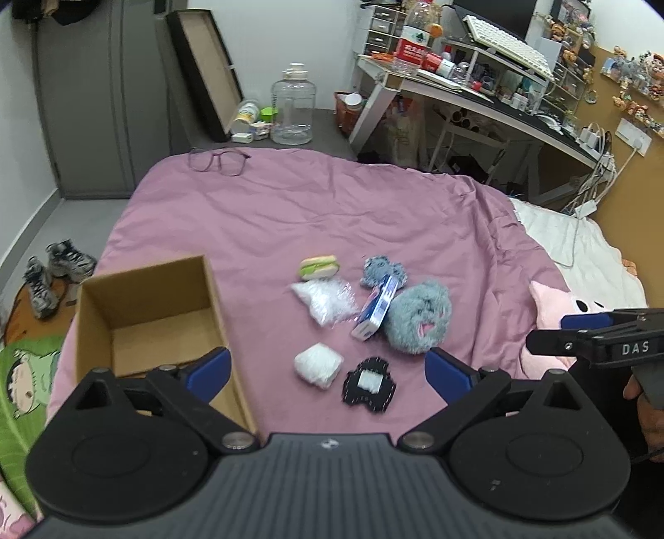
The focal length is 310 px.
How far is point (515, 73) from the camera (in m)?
0.885
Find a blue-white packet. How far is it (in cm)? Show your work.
Position in the image: (375, 309)
Edges: (359, 339), (395, 276)
Size in pixels = sqrt((395 - 359)^2 + (339 - 276)^2) = 73 px
Real size: about 8.9 cm
Depth = focal length * real size / size in pixels = 310 * 8.9 / 73 = 37.8 cm
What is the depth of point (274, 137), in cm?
79.7
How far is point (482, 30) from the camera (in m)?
0.638
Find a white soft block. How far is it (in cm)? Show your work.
Position in the image: (317, 365)
Edges: (299, 353), (336, 375)
Size in pixels = sqrt((336 - 299)^2 + (375 - 353)^2) = 43 px
Real size: about 4.8 cm
Depth = focal length * real size / size in pixels = 310 * 4.8 / 43 = 34.6 cm
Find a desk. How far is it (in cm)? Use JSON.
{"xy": [512, 117], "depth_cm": 65.2}
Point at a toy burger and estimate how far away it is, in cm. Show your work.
Position in the image: (319, 266)
Edges: (298, 271), (339, 264)
Size in pixels = sqrt((339 - 298)^2 + (271 - 264)^2) = 42 px
Real size: about 5.9 cm
Depth = focal length * real size / size in pixels = 310 * 5.9 / 42 = 43.5 cm
